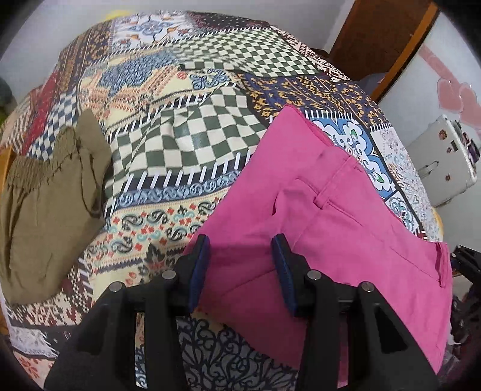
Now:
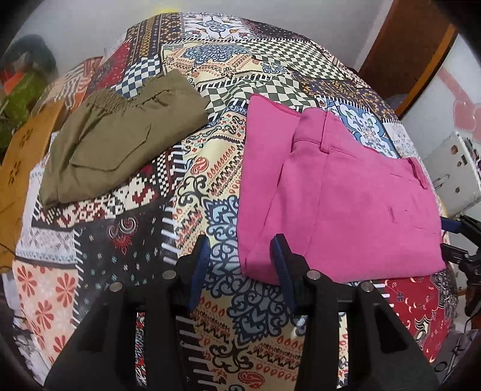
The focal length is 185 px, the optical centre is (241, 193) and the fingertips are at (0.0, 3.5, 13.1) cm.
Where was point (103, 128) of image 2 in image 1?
[26, 215]
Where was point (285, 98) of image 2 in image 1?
[218, 137]
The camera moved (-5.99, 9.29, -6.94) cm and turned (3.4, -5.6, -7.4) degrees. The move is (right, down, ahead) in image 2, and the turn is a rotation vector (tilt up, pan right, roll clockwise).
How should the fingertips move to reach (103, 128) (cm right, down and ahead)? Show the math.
In image 1: (26, 215)
Lens distortion: too large to triangulate
Depth by eye ≈ 18.9 cm
Right of the camera ≈ -18.9 cm
Down from the camera ≈ -8.9 cm
From the fingertips = (right, down, depth) − fingertips = (-18.9, -8.9, 18.9) − (0.0, 3.5, 13.1) = (-18.9, -12.4, 5.8) cm
If I closed now, would that point be between the fingertips? no
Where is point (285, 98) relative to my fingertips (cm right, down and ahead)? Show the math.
In image 1: (218, 137)
Lens distortion: too large to triangulate
Depth by eye ≈ 23.3 cm
Right of the camera ≈ 6.2 cm
Down from the camera ≈ -13.6 cm
From the fingertips = (right, down, depth) − fingertips = (6.2, -13.6, 23.3) − (0.0, 3.5, 13.1) = (6.2, -17.1, 10.2) cm
If I closed now, would that point be between the fingertips? no
